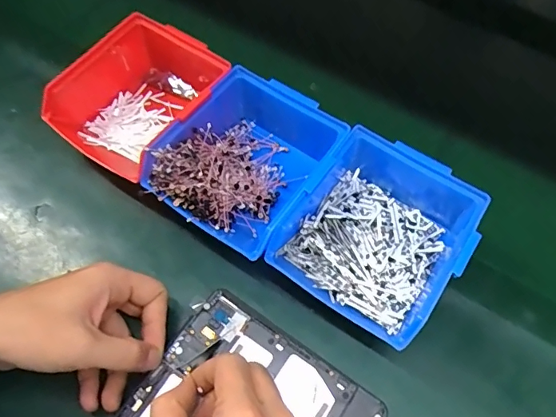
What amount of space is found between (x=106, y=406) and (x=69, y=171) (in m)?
0.214

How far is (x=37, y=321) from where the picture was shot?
11.45 inches

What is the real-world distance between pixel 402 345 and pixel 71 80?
1.188ft

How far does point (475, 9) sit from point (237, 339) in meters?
1.446

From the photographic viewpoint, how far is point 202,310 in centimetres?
35.1

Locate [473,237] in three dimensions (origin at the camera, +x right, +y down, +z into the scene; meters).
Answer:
(0.141, 0.021, 0.333)

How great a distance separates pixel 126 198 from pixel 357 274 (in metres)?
0.216

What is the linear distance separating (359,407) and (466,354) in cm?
10.2

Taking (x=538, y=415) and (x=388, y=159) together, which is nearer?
(x=538, y=415)

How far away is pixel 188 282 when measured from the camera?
0.396m

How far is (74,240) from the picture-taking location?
1.344 feet

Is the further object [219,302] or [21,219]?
[21,219]

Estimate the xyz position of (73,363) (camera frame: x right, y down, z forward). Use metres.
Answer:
(-0.127, 0.097, 0.287)

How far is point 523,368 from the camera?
35.3 centimetres

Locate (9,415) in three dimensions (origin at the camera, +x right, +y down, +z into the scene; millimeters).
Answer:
(-198, 152, 339)

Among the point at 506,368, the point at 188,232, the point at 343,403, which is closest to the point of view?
the point at 343,403

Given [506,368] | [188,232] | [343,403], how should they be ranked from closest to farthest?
[343,403]
[506,368]
[188,232]

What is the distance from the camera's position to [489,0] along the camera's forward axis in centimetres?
140.3

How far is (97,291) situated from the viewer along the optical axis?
1.038 ft

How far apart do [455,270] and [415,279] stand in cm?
4.6

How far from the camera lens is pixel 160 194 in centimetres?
37.3

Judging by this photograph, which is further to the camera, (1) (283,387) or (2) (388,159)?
(2) (388,159)

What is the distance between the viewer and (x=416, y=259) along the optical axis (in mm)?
373
